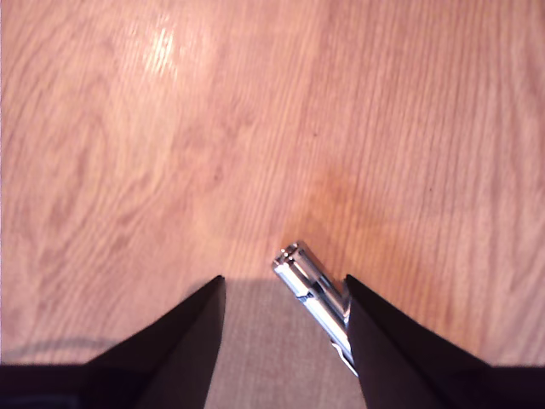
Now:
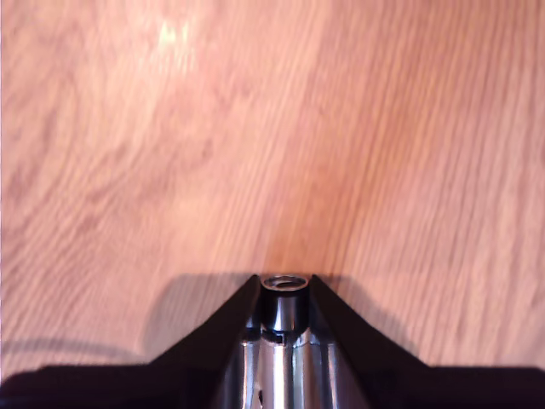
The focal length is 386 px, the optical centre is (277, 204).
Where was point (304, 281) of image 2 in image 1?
moved
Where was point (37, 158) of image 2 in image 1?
[74, 189]
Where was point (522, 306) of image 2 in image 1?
[502, 293]
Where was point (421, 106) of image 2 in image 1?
[401, 124]
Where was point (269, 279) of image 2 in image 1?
moved
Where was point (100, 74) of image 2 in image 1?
[124, 115]
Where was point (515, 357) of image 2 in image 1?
[499, 339]
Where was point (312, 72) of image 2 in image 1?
[305, 101]
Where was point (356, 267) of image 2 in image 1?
[353, 267]
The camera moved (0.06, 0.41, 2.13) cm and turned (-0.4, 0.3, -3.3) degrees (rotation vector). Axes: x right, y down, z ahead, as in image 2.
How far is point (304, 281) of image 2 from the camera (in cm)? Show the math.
Match in image 1: it moved, so can't triangulate
Depth by eye ≈ 12.8 cm
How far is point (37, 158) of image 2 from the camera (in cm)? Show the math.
Match in image 1: (74, 189)
Lens distortion: small
Without the rotation = (74, 189) rotated by (0.4, -0.3, 3.3) degrees = (73, 174)
Disparity in x = 73 - 37 = 36 px
Pixels from centre = 73 - 277 = -204 px
Depth = (focal length * move right - pixels from centre * move ahead) / disparity = (386 * 0.06 - (-204) * 2.13) / 36 = (23.16 - (-434.52)) / 36 = 457.68 / 36 = 12.7 cm
